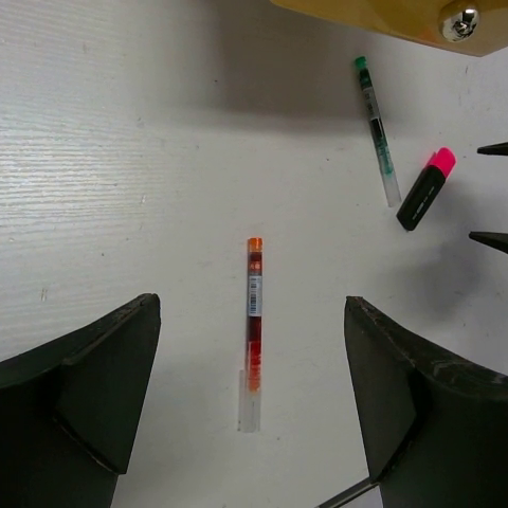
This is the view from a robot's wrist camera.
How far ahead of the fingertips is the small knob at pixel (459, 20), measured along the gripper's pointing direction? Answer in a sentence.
The axial distance from the jaws to the small knob at pixel (459, 20) is 0.172 metres.
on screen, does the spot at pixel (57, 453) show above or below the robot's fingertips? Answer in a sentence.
The spot at pixel (57, 453) appears below the robot's fingertips in the image.
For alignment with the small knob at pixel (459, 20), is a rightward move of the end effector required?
Yep.
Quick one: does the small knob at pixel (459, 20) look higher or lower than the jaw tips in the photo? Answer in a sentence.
The small knob at pixel (459, 20) is higher in the photo.
